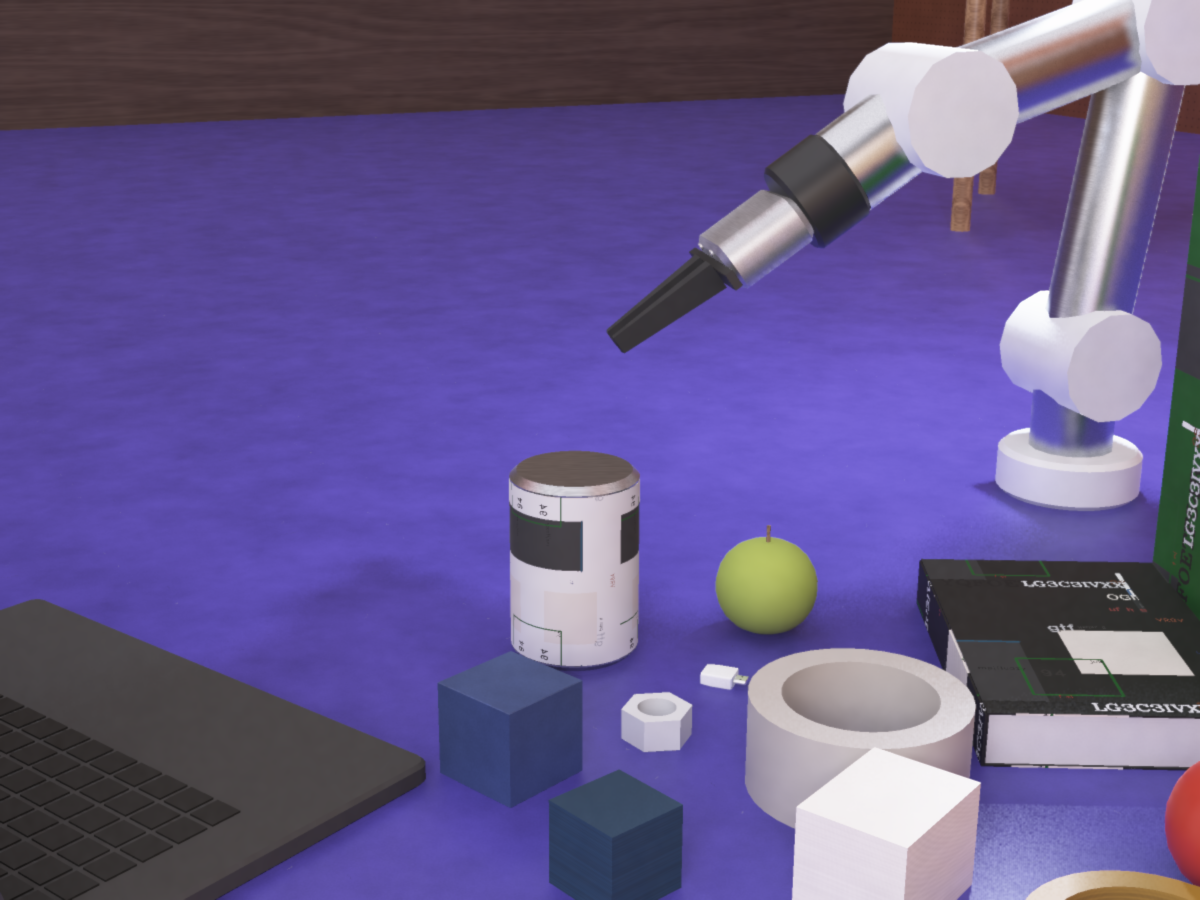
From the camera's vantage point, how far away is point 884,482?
1228 mm

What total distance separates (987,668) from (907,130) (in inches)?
13.91

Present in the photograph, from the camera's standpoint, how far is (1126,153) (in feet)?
3.663

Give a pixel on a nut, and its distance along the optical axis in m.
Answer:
(656, 722), 0.812 m

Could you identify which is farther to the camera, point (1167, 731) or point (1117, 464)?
point (1117, 464)

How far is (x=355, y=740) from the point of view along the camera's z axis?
80.2 centimetres

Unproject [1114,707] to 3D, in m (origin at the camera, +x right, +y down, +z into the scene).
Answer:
(0.257, 0.129, 0.801)

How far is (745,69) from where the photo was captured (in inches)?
167.69

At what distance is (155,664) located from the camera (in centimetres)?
88.5

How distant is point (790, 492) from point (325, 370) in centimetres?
54.0

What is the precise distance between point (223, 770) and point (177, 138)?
279.7 cm

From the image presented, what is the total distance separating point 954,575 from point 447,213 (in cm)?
159.9

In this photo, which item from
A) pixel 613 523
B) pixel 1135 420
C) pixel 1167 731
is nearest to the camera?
pixel 1167 731

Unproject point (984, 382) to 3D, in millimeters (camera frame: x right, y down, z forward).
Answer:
(362, -64, 1510)

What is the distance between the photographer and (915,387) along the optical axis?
58.74 inches

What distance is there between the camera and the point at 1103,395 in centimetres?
114.7

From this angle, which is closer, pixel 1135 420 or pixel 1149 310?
pixel 1135 420

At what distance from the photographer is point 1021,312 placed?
119.7cm

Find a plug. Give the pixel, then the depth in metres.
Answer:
(722, 677), 0.884 metres
